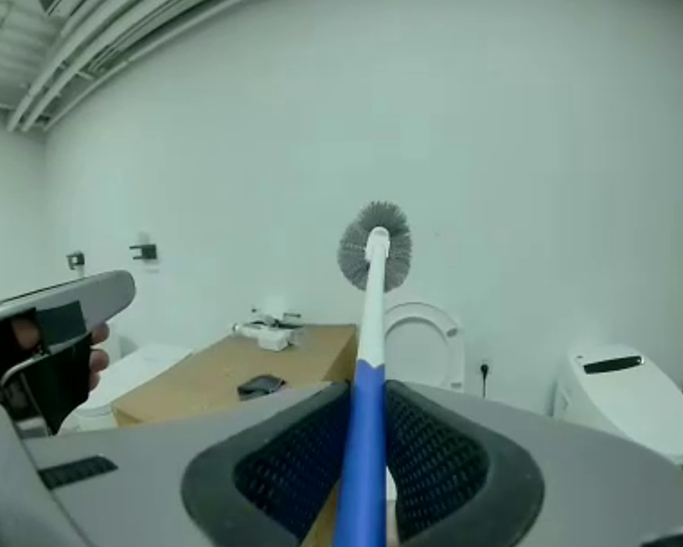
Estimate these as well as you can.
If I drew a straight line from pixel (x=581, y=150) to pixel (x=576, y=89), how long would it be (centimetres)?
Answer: About 28.0cm.
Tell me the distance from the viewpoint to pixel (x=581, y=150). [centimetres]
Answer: About 78.7cm.
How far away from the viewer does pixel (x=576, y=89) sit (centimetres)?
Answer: About 74.0cm.
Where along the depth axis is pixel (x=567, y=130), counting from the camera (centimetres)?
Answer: About 79.2cm.
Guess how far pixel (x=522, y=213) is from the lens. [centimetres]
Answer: About 91.5cm.
